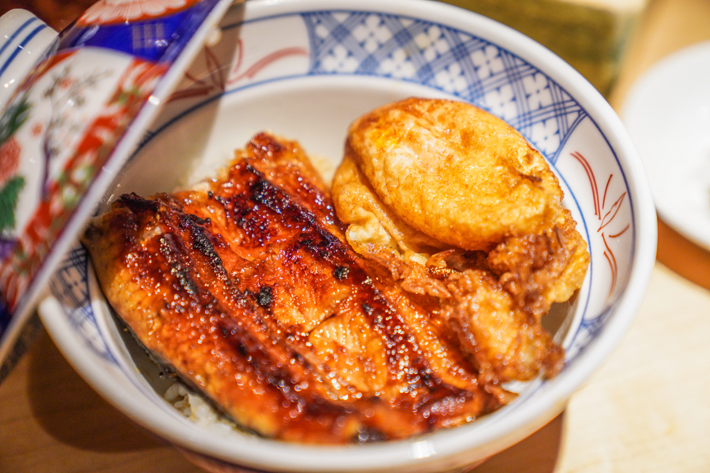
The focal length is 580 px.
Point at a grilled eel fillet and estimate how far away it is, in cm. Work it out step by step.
Pixel: (286, 307)
Endpoints: (112, 211), (481, 413)
Size in the image = sqrt((481 - 112)^2 + (413 - 211)^2) = 421 px
True size ≈ 10.3 cm
Distance = focal length * true size / size in the image = 580 * 10.3 / 421 = 14.2 cm
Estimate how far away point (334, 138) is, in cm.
20.1
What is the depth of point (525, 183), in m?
0.140
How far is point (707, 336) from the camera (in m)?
0.184
